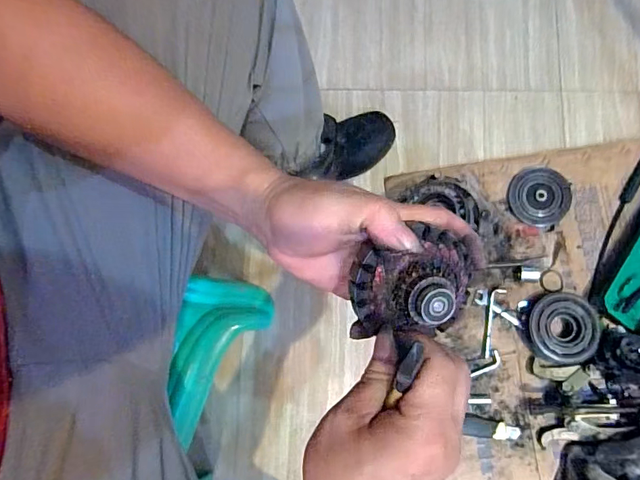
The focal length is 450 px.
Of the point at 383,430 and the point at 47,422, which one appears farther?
the point at 47,422

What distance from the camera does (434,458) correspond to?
211mm

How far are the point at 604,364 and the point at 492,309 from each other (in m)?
0.192

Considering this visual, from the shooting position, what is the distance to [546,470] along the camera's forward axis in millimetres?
644

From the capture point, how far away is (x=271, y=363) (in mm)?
757

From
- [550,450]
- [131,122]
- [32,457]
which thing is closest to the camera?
[131,122]

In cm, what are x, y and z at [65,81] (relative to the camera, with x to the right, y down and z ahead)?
(-15.0, -9.4, 29.5)

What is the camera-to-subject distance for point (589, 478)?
1.947ft

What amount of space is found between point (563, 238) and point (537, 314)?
0.147m

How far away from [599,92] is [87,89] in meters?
0.839

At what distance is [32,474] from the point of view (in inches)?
13.42

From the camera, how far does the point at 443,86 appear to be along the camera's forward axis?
82.9cm

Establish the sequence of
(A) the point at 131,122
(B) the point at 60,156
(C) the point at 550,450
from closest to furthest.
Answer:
(A) the point at 131,122, (B) the point at 60,156, (C) the point at 550,450

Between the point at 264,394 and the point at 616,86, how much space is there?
84.1 centimetres

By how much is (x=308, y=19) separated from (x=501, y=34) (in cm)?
37.1

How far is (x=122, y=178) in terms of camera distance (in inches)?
15.47

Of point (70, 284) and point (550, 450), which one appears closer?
point (70, 284)

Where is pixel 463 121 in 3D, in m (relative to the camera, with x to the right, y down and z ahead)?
(0.268, -0.218, 0.817)

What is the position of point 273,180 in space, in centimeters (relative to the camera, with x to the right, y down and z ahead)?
(-2.8, -3.8, 29.6)

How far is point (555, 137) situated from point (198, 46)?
0.674 m

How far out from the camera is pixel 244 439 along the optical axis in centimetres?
73.5

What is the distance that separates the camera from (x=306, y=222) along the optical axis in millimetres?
268
